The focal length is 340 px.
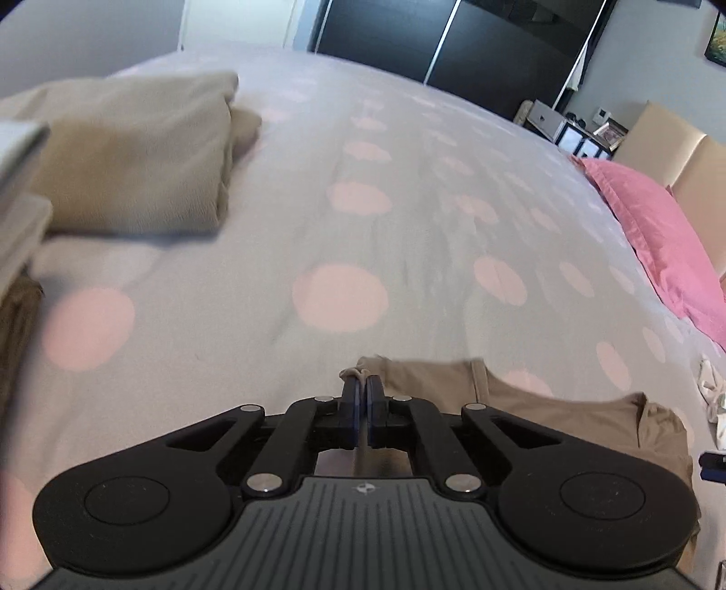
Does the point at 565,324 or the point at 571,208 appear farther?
the point at 571,208

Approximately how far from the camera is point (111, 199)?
0.204 m

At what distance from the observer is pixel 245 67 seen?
69.1 cm

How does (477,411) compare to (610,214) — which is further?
(610,214)

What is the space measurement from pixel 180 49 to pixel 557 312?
2825 mm

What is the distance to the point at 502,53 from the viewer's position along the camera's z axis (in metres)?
1.663

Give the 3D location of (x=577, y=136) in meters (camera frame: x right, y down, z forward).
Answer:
(1.078, -0.837, 1.317)

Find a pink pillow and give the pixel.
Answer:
(657, 236)

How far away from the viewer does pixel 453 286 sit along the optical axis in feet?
1.007

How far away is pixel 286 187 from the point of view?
333 mm

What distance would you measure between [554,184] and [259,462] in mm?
913

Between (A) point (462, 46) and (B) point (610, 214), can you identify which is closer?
(B) point (610, 214)

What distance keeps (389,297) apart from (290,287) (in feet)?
0.260

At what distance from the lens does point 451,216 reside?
0.401 m

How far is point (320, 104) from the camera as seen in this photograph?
0.574 m

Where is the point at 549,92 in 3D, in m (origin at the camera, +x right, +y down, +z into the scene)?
(1.294, -1.468, 1.778)

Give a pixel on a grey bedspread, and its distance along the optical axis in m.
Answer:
[408, 218], 0.364 m

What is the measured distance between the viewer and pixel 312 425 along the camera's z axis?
8.7 cm

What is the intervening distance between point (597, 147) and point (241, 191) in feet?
5.986

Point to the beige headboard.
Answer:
(681, 154)
